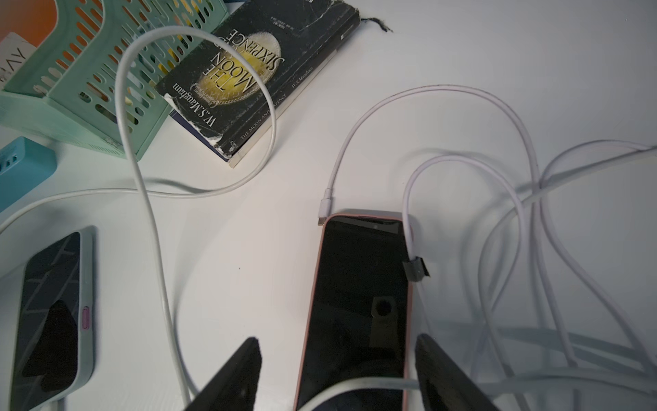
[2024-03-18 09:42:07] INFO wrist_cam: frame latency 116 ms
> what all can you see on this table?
there's a pink-edged phone, another phone-like device, a worn book, a mint green basket, a small blue object and several white cables.
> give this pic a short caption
tangled cables on a white desk
> what depth is the pink-cased phone located at (359, 284) at
(in cm) Format: JSON
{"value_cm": 17.7}
> Measure how far the pink-cased phone located at (359, 284) and the spot at pixel (351, 48) are from each other. (in cm) Format: JSON
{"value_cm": 26.6}
> What's the camera depth reading for the spot at pixel (162, 340) in cm? Format: JSON
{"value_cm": 20.3}
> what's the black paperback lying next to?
the green plastic basket
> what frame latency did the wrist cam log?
the wrist cam logged a frame latency of 116 ms.
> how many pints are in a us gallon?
8 pints
> is the spot at pixel (276, 354) further away than 40 cm from cam
Format: JSON
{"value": false}
